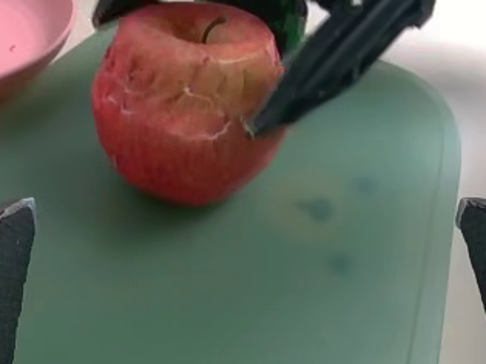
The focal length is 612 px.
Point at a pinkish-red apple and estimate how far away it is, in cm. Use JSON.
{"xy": [185, 104], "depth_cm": 20.5}
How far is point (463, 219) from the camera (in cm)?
10.0
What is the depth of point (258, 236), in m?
0.240
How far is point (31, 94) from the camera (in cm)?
30.1
